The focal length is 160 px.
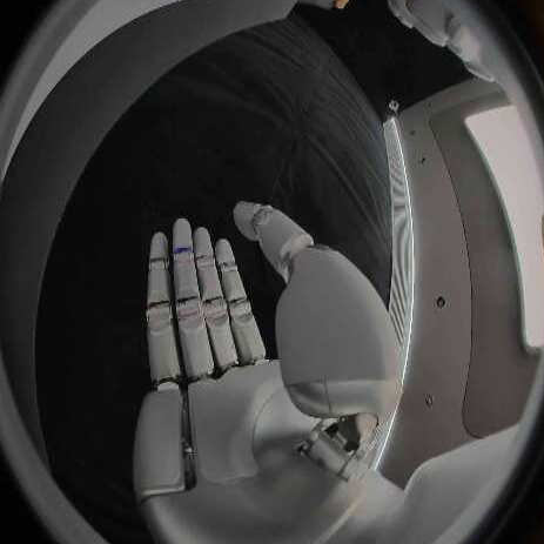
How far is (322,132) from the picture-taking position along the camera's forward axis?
912 millimetres

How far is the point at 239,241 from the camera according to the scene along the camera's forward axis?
53.4 centimetres

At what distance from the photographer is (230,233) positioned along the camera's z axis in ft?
1.672

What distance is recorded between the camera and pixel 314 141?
851 mm

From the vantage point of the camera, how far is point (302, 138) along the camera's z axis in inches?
31.19
